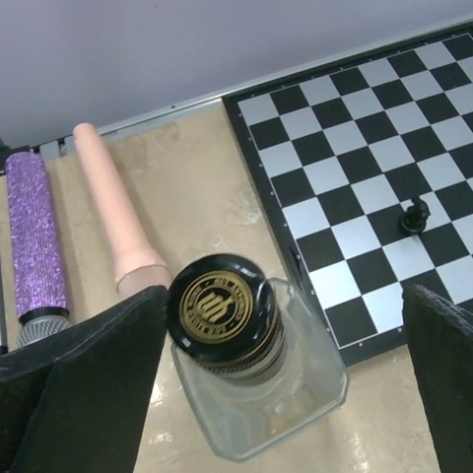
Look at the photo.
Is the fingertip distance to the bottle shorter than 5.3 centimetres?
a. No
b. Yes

b

